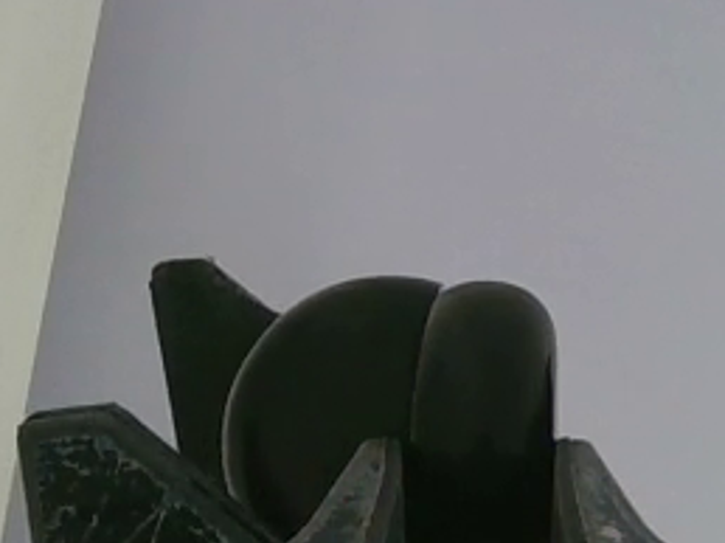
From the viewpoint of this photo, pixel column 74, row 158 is 0.715 m away.
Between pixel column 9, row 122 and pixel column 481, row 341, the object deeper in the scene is pixel column 9, row 122.
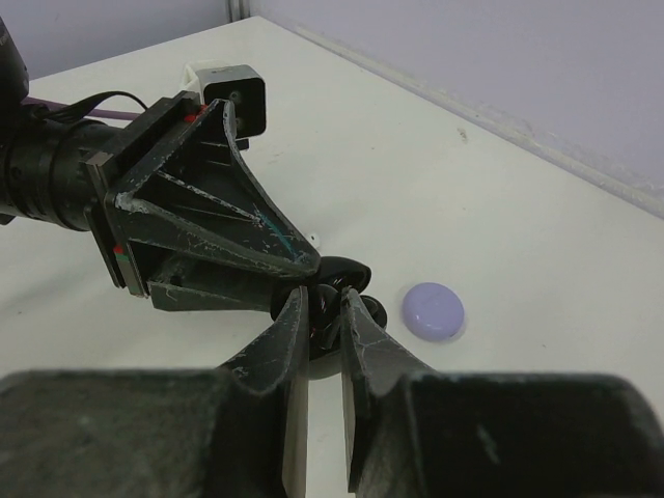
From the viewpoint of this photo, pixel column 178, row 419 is 0.032 m away.
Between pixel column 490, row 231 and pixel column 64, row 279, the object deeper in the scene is pixel column 490, row 231.
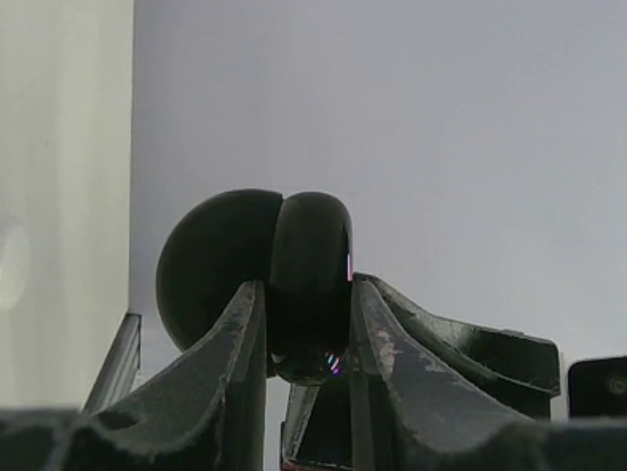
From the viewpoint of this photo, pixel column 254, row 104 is 0.735 m away.
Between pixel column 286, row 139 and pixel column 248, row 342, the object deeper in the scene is pixel column 286, row 139.
